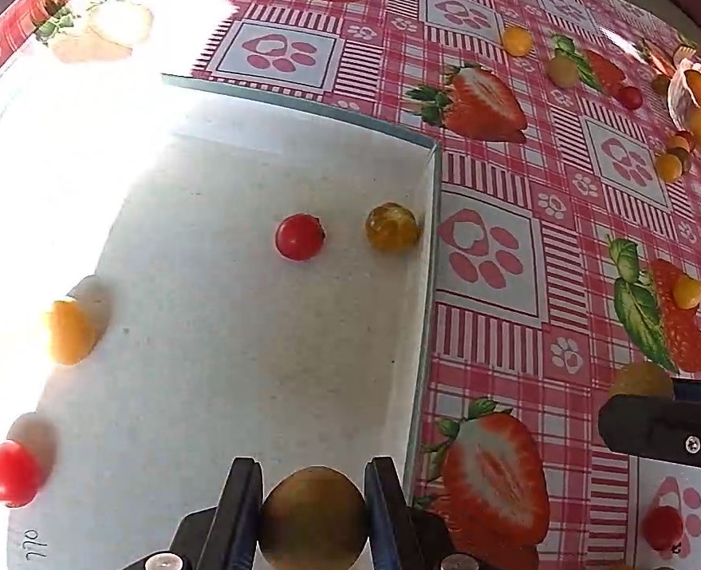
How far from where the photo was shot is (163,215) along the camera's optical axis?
20.6 centimetres

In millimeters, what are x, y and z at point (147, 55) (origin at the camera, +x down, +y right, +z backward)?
(-148, -122, -266)

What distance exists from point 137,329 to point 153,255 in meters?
0.03

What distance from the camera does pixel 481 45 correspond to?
0.34 meters

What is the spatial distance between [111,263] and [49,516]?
105 mm

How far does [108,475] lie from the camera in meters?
0.15

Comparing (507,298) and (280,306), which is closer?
(280,306)

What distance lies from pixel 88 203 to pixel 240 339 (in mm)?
98

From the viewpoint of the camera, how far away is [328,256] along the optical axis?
21.4 cm

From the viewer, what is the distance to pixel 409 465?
0.486ft

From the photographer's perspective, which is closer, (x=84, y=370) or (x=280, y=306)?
(x=84, y=370)

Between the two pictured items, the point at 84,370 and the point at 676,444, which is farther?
the point at 84,370

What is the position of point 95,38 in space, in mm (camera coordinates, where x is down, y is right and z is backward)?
(-167, -160, -261)

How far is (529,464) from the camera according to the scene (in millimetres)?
190

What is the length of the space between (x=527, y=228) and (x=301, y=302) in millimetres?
133

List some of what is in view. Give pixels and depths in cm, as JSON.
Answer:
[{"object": "round brownish-green fruit", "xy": [314, 522], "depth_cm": 9.8}, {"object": "white box", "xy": [180, 359], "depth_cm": 17.6}, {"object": "red tomato", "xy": [300, 237], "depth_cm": 19.8}]

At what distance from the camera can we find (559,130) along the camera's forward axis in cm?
30.6

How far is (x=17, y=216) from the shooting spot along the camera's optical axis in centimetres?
18.9
